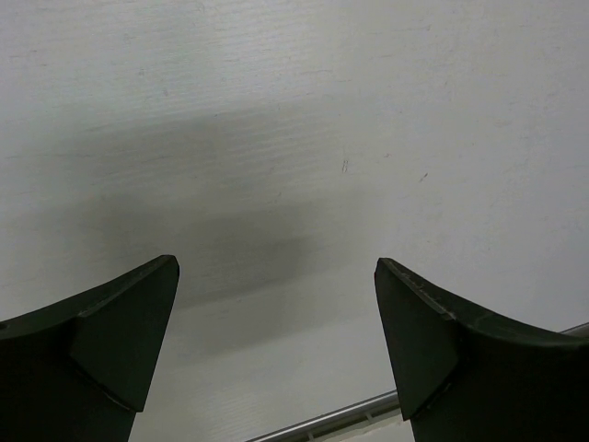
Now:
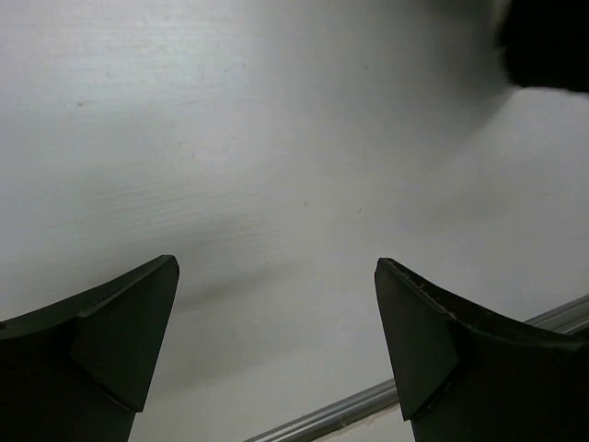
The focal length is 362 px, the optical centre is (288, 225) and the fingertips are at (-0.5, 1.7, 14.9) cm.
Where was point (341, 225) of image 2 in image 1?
[395, 198]
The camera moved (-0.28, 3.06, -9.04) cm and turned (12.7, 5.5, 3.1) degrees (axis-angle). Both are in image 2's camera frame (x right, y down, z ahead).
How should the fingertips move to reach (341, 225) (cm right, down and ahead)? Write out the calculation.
Match in image 1: (395, 198)
Lens distortion: small
With the camera's turn undone = (395, 198) rotated by (-12.7, -5.5, -3.1) degrees = (359, 274)
Parallax in y = 274 − 225 = 49 px
Pixels from centre = 274 − 225 = 49 px
Depth = (focal length × move down − pixels from centre × move ahead) / parallax = (362 × 3.06 − 49 × (-9.04)) / 49 = (1107.72 − (-442.96)) / 49 = 1550.68 / 49 = 31.6 cm
Right of the camera = (x − centre x) × depth / focal length = (341 − 288) × 31.6 / 362 = 4.6 cm
Down from the camera = (y − centre y) × depth / focal length = (225 − 225) × 31.6 / 362 = 0.0 cm
From the fingertips = (right, down, depth) − fingertips = (4.6, 0.0, 31.6) − (-0.5, 1.7, 14.9) = (5.1, -1.7, 16.7) cm
Would closing now pinch that exact spot? no
